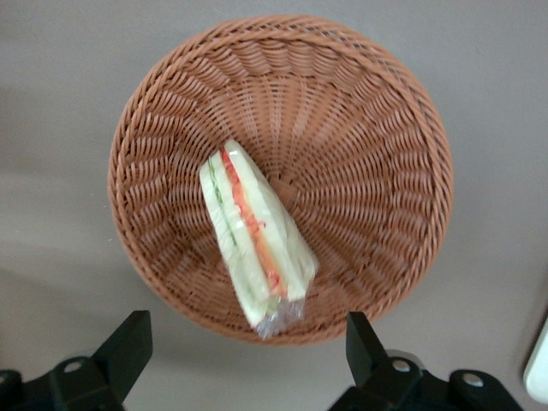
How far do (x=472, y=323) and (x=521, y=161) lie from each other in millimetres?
188

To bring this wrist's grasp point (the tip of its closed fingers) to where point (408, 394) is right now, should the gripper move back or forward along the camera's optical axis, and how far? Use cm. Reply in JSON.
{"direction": "back", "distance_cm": 7.2}

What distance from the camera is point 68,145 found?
33.0 centimetres

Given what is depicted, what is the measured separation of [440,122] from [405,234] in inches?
4.16

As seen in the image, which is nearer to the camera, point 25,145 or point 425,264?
point 425,264

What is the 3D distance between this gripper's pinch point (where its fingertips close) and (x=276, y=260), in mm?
78

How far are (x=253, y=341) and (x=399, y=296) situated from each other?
148 mm

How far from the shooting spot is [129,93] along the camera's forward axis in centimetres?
31.1

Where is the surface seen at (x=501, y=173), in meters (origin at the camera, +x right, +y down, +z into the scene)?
(0.219, -0.036, 0.322)

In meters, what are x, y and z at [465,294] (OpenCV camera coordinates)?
(0.210, 0.095, 0.367)

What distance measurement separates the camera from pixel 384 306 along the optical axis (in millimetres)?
311

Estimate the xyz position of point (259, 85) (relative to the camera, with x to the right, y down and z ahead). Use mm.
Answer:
(-15, -110, 292)

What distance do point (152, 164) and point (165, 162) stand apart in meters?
0.015

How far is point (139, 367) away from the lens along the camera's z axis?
0.451 feet

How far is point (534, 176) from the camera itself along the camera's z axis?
32.2 centimetres

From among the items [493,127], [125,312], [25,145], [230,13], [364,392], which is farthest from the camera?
[125,312]

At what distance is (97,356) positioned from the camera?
11.3cm

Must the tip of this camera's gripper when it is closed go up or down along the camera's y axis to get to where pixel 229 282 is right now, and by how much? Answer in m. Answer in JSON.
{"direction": "down", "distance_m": 0.025}

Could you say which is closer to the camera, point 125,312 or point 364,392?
point 364,392

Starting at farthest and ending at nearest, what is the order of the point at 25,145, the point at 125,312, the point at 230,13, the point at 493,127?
the point at 125,312
the point at 25,145
the point at 493,127
the point at 230,13

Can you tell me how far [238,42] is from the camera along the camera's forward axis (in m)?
0.248

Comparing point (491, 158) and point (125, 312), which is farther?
point (125, 312)

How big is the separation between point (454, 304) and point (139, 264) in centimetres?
33.8

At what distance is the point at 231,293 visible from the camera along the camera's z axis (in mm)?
352

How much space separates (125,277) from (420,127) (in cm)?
34.0

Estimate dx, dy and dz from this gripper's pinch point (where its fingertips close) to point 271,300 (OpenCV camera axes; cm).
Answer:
(0.8, 1.1, 6.9)

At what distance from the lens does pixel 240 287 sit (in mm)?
243
